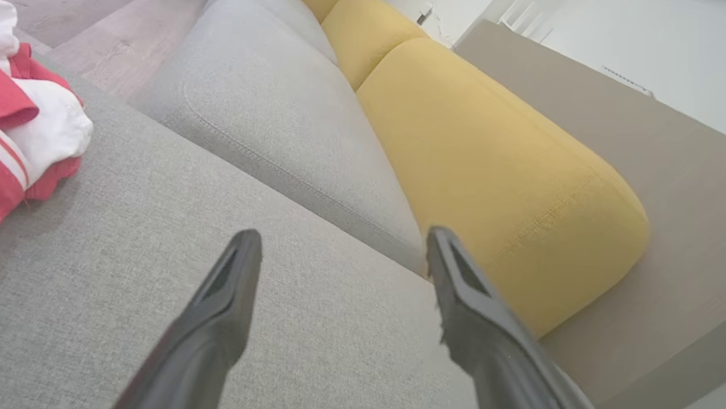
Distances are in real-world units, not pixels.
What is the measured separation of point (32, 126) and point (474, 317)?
0.855 ft

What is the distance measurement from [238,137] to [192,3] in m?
2.088

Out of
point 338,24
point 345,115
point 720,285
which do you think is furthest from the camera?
point 338,24

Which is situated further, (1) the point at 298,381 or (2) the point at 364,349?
(2) the point at 364,349

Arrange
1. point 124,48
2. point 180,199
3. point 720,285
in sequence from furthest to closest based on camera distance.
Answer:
point 124,48 > point 720,285 > point 180,199

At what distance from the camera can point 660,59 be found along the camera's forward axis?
1.410 meters

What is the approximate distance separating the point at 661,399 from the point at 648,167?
19.62 inches

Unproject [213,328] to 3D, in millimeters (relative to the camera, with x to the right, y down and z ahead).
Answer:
(-27, 23, 75)

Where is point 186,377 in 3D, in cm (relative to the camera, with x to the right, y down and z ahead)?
(-2.8, 2.8, 6.6)

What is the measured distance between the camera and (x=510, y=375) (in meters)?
0.068

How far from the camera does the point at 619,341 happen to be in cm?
84.7

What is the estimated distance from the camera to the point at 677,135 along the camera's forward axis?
96.3cm

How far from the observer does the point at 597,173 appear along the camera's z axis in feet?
2.512

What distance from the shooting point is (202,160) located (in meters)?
0.436

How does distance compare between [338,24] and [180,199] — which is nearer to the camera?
[180,199]

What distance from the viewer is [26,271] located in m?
0.212

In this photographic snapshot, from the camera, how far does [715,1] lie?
4.436 ft

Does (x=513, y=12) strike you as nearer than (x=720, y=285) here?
No

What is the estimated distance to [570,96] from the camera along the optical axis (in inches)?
49.85

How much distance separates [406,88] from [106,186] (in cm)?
116.4

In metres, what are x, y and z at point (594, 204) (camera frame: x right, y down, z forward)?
(0.406, -0.001, 0.755)

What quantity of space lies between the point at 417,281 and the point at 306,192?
22.5 centimetres

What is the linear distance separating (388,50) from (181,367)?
1.755m
